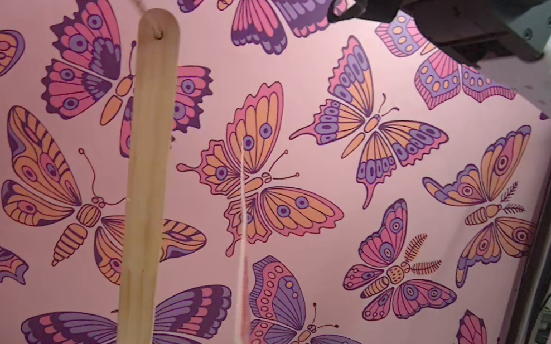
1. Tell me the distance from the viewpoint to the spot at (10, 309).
547 mm
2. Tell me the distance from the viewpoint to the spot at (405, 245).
643 mm
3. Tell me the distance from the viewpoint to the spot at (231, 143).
566 mm
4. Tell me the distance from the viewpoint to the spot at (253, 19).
545 mm
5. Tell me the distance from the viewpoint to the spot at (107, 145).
536 mm
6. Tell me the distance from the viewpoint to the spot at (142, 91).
249 mm
